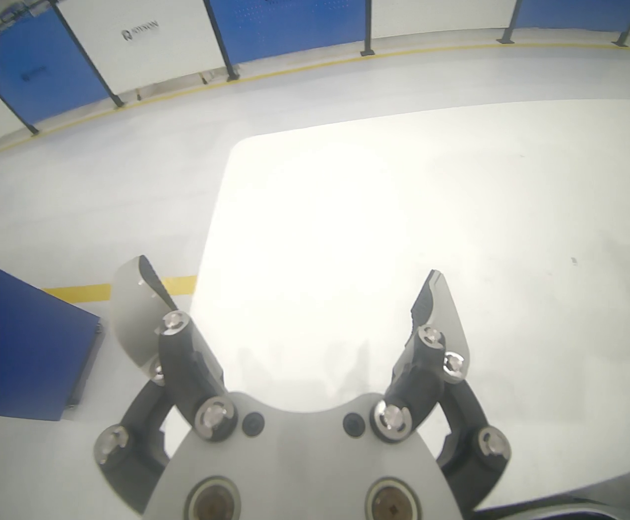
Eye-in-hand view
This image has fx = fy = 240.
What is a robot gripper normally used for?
Grasping and holding objects
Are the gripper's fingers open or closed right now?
Open
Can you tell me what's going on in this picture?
A two-fingered robot gripper is held over a bare white surface in a room with a pale floor, with blue and white panels along the far side.
distance from camera to the spot at (106, 89)?
279cm
What's the depth to the white table seen at (375, 196)?
37cm
